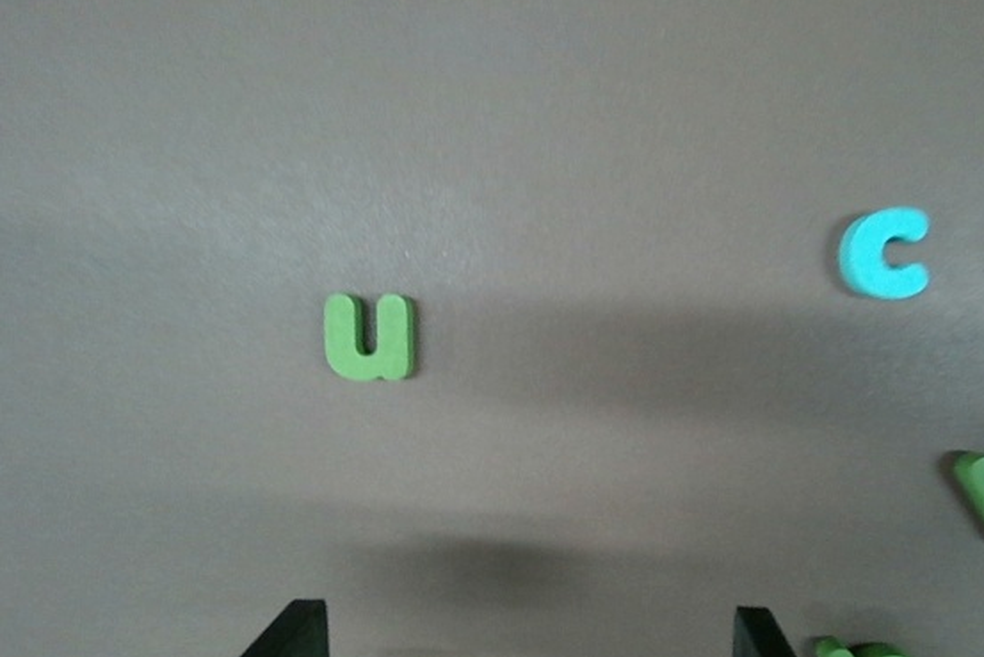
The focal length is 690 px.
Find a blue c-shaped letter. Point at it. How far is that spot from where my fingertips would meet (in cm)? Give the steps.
Where the fingertips would meet: pixel (531, 638), depth ≈ 16.4 cm
Blue c-shaped letter: pixel (867, 273), depth ≈ 18.9 cm
Ahead = object depth − fingertip depth = 18.9 − 16.4 = 2.5 cm
Right of the fingertips ≈ 9.1 cm
Down from the fingertips ≈ -9.1 cm
Distance = √(ahead² + right² + down²) = √(2.5² + 9.1² + (-9.1)²) = 13.1 cm
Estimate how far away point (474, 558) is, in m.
0.20
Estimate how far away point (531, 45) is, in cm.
19.0
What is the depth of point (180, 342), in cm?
19.8
